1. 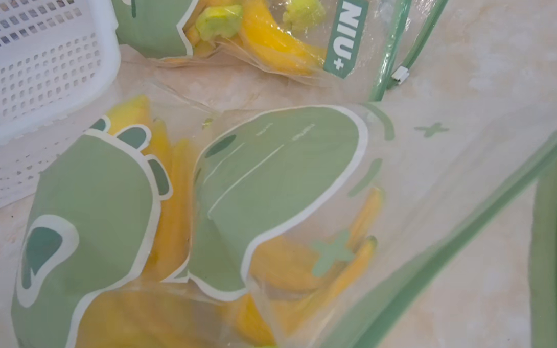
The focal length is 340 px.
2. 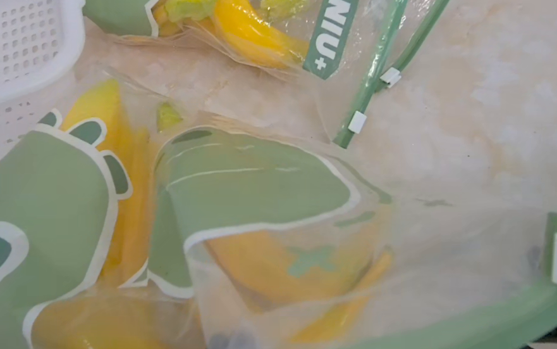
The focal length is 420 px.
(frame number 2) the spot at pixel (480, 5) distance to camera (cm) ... 41.7
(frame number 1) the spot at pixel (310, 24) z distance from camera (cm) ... 29.9
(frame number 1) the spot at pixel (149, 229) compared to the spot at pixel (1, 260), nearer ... spot at pixel (149, 229)
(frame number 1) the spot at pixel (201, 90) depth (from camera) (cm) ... 36.8
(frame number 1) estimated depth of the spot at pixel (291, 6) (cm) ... 30.3
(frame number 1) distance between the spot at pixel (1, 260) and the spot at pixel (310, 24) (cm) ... 32.8
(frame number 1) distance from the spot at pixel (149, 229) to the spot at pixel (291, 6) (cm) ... 22.4
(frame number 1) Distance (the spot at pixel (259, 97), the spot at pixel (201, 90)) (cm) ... 6.5
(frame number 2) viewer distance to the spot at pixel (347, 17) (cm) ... 30.5
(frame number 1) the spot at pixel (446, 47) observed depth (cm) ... 35.1
